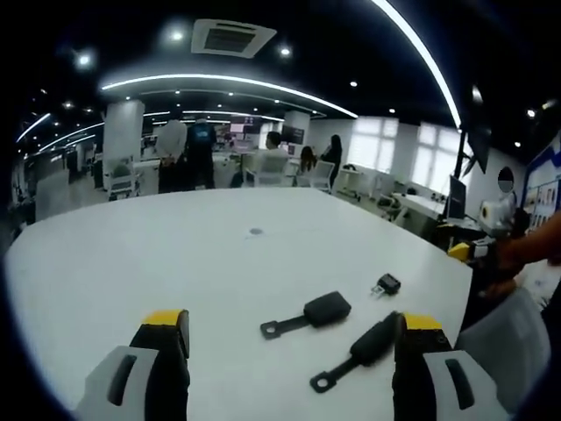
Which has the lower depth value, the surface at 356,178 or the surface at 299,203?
The surface at 299,203 is nearer the lens.

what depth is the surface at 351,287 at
Somewhere near 0.38 meters.

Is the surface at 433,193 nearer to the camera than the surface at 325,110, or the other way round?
The surface at 433,193 is the nearer one.

